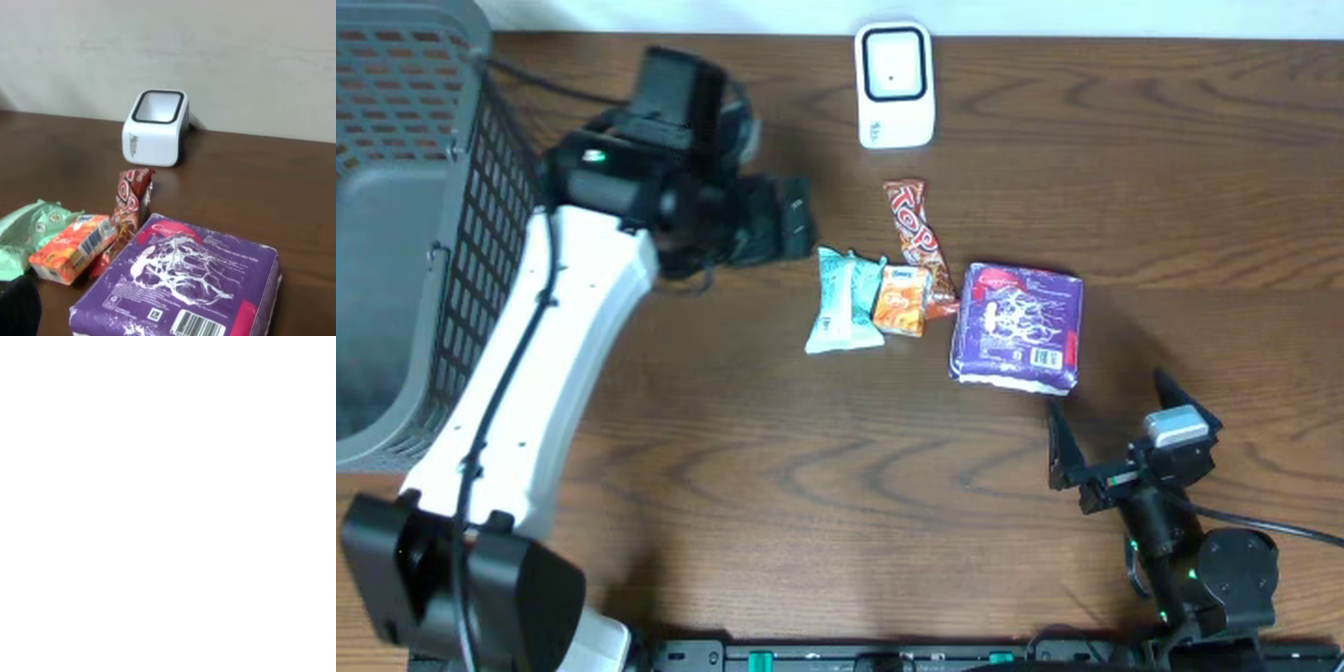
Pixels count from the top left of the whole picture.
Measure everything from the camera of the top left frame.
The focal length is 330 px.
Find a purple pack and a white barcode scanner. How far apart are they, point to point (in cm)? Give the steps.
Purple pack: at (180, 287), depth ~ 22.8 cm
White barcode scanner: at (156, 127), depth ~ 46.6 cm
Offset across the image ~ 15.5 cm
Depth offset = 46.6 - 22.8 = 23.8 cm
Total distance = sqrt(offset across the image**2 + depth offset**2) = sqrt(15.5**2 + 23.8**2) = 28.4 cm
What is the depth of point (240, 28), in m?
0.504
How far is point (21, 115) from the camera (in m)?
0.687
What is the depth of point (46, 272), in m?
0.297
